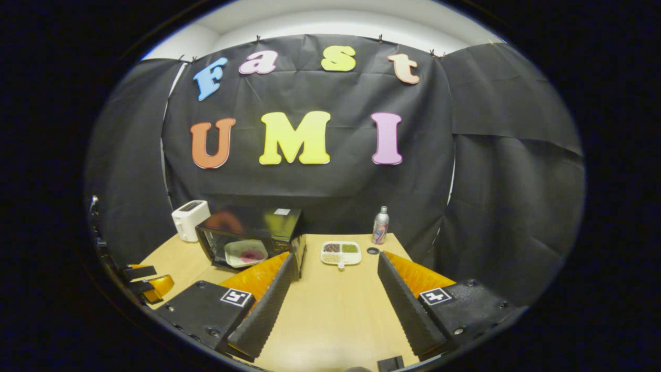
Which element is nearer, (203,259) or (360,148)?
(203,259)

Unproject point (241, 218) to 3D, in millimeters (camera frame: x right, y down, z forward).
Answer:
(-319, 128, 540)

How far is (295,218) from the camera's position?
22.37 inches

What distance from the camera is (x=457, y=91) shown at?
692mm

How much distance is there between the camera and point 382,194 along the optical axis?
88.5 centimetres

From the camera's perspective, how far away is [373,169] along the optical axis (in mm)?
858

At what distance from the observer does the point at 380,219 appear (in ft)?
2.329

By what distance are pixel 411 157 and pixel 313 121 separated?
57.6 centimetres

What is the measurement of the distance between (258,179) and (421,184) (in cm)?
89.3

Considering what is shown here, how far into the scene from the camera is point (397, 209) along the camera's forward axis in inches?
35.66

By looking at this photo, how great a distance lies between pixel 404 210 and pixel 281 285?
0.938 metres

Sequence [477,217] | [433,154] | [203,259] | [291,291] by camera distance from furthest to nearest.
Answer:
[433,154] → [477,217] → [203,259] → [291,291]

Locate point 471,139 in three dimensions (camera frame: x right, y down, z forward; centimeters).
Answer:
(79.0, -30.6, 66.6)

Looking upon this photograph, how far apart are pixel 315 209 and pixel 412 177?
57.5 centimetres

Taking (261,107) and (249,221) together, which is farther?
(261,107)

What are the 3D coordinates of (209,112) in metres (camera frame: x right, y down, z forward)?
(-0.663, -0.457, 0.662)

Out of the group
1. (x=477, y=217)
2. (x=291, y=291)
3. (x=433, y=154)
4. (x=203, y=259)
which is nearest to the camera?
(x=291, y=291)

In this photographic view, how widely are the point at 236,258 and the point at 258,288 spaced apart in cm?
51.8

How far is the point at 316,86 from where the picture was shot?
77.3 centimetres

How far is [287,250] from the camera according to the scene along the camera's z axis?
0.434 m

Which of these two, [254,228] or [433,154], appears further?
[433,154]

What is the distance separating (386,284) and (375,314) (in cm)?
38.4

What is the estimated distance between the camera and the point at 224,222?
1.602 ft
